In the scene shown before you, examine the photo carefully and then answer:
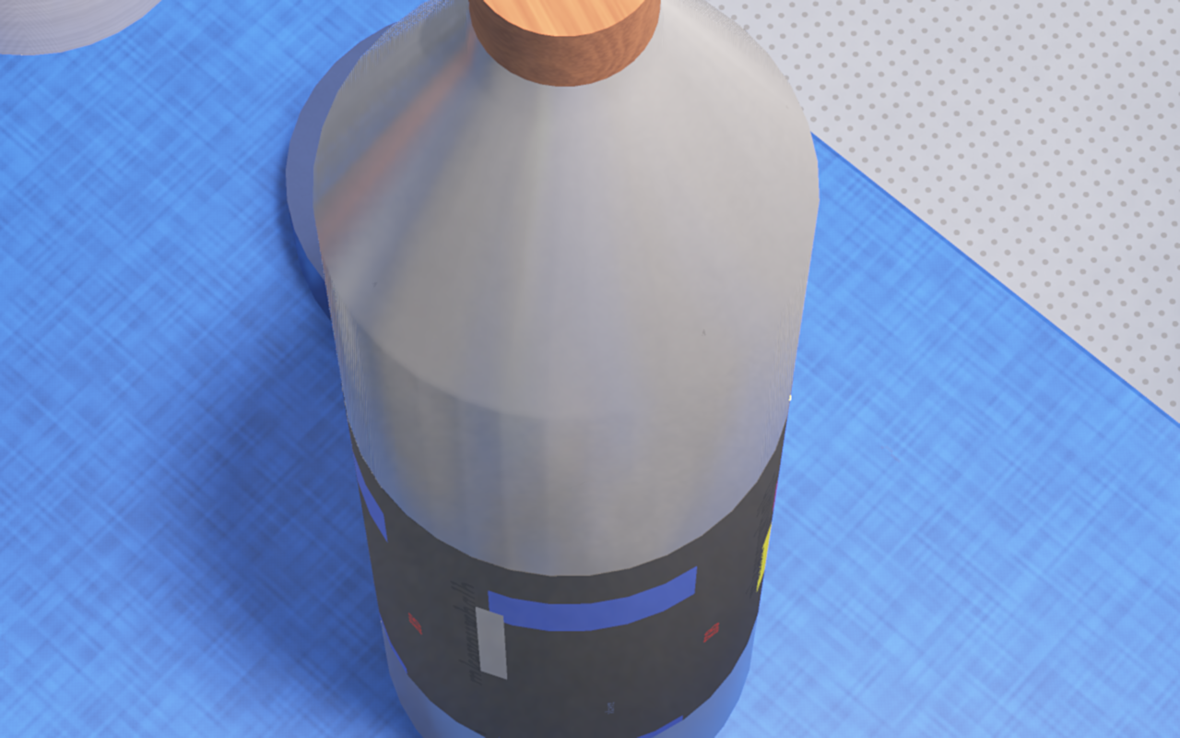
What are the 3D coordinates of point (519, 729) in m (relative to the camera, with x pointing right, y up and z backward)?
(-0.015, -0.078, -0.722)

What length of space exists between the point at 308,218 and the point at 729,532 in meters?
0.198

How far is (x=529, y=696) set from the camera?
700mm

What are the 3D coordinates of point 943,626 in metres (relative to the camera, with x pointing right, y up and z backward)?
(0.084, -0.061, -0.790)

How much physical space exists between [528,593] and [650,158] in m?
0.136

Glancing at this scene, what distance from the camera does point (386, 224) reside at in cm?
55.3

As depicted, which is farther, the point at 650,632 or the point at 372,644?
the point at 372,644

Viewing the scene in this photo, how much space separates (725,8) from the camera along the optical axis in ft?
5.841

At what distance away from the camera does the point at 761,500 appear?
655 millimetres

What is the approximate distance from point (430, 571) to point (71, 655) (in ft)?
0.535

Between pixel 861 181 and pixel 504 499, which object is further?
pixel 861 181

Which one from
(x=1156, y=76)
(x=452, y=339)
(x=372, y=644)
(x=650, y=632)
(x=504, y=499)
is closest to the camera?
(x=452, y=339)

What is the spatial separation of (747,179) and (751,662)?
255 mm

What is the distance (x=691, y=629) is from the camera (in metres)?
0.683

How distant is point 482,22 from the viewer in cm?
50.9

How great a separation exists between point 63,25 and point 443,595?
0.245 metres

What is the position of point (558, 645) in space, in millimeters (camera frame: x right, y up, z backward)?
(-6, -55, -667)

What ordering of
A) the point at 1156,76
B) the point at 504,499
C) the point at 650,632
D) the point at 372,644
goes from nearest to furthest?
1. the point at 504,499
2. the point at 650,632
3. the point at 372,644
4. the point at 1156,76

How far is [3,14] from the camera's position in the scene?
83.2 cm

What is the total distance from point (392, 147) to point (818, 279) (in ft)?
0.958

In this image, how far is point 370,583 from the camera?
79.4 centimetres

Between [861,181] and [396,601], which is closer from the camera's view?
[396,601]

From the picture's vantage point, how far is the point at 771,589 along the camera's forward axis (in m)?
0.793
